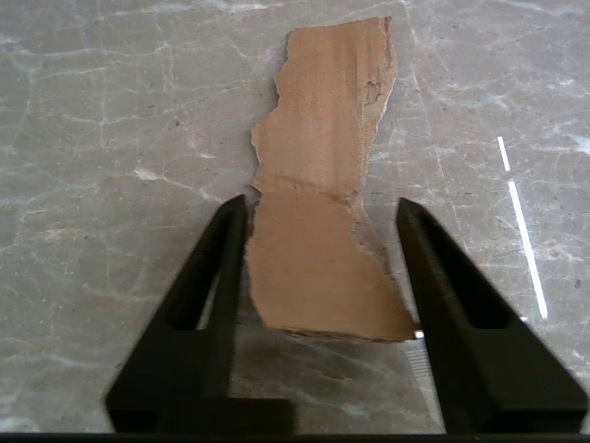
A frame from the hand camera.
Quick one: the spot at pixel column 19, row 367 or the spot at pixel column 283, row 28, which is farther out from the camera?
The spot at pixel column 283, row 28

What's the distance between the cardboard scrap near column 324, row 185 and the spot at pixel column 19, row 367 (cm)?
12.1 centimeters

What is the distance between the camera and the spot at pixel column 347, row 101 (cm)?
15.6 centimeters

